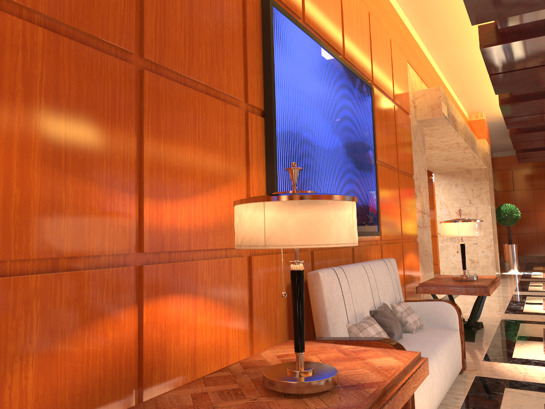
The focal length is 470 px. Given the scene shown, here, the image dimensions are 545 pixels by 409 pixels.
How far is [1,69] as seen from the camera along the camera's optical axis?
142cm

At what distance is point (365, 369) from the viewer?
188cm

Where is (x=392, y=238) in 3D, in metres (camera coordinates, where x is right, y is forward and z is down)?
(1.26, 4.96, 0.55)

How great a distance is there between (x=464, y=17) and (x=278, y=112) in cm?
512

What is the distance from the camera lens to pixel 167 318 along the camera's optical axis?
195cm

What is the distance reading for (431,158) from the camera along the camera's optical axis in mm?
10029

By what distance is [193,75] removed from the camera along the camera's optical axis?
2228mm

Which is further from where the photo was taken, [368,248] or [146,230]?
[368,248]

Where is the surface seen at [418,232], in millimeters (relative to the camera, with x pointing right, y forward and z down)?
(1928, 6225, 625)

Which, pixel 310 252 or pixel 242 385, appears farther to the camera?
pixel 310 252

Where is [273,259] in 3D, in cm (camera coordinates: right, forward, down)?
(1, 275, 43)

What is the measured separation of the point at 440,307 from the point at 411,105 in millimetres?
3355

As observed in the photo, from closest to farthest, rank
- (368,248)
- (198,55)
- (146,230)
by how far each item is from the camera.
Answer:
(146,230)
(198,55)
(368,248)

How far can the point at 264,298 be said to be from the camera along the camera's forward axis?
2.62m

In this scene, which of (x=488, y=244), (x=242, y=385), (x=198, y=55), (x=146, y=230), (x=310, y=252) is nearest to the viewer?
(x=242, y=385)

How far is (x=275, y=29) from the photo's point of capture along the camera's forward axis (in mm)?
2894

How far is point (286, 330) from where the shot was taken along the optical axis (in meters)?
2.81

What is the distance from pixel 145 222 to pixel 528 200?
18.4m

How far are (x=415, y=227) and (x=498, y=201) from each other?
1375 cm

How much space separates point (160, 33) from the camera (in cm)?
205

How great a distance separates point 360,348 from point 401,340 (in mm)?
1228

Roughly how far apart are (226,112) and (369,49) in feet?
9.21

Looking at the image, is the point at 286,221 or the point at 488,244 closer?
the point at 286,221
